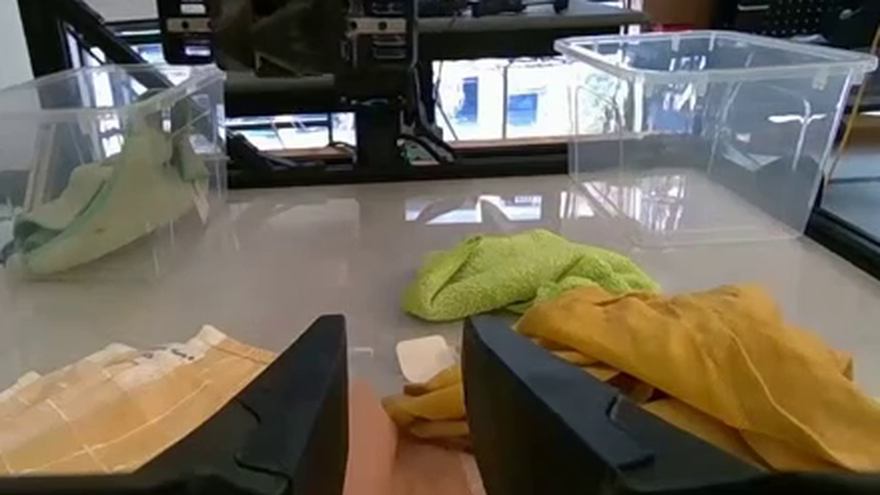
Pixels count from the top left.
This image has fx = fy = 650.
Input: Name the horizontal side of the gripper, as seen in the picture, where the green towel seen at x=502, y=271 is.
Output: Right.
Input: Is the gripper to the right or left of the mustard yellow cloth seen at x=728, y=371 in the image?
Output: Left.
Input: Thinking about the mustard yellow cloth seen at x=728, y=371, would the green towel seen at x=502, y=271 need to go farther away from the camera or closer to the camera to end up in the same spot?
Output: Closer.
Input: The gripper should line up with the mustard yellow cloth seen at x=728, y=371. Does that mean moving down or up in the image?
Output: Down.
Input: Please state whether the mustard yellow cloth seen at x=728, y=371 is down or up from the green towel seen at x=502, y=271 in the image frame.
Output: Down.
